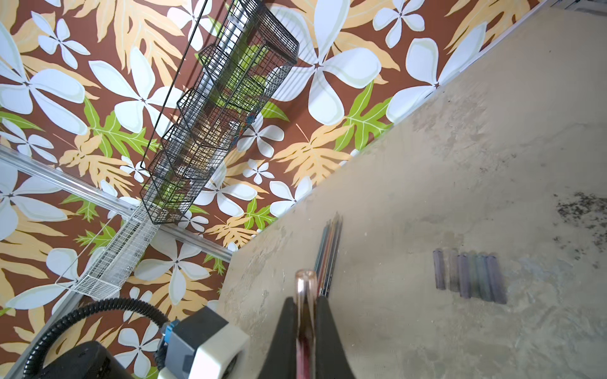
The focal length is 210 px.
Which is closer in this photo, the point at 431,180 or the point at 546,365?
the point at 546,365

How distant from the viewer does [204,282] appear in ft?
2.926

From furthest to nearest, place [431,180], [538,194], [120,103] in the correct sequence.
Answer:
[120,103] → [431,180] → [538,194]

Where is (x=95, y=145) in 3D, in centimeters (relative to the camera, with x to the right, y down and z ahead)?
(-62.4, -12.2, 64.1)

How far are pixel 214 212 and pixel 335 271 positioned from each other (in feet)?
1.890

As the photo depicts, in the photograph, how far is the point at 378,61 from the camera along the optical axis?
1.512 ft

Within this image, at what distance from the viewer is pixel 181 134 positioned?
1.854 ft

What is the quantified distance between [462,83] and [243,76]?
447 millimetres

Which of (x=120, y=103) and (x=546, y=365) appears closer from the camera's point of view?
(x=546, y=365)

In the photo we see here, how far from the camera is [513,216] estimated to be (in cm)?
25.4

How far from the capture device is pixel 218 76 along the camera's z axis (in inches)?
18.31

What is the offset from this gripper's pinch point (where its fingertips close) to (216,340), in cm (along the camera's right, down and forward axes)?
(-5.8, 4.3, 4.6)

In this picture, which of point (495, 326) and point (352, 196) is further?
point (352, 196)

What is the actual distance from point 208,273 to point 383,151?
2.769ft

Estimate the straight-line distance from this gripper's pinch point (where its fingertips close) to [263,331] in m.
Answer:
0.517

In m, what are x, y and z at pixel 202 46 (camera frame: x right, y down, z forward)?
(-0.214, -0.284, 0.455)

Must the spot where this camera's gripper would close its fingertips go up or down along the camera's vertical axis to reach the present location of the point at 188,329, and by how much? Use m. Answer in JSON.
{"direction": "down", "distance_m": 0.038}

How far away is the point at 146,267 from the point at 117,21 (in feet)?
2.351

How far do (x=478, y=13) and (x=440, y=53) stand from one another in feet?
0.252

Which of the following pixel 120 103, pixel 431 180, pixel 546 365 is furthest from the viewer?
pixel 120 103

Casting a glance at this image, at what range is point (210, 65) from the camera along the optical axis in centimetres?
45.0

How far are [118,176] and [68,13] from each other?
444 millimetres

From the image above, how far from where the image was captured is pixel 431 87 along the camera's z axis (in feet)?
1.606

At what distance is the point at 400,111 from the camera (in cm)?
52.9

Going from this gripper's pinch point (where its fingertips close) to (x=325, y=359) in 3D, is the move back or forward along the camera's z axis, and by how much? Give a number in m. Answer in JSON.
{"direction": "back", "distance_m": 0.033}

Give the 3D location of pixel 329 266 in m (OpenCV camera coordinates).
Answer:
(0.058, 0.151, 0.443)

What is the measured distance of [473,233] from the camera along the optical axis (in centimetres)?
27.7
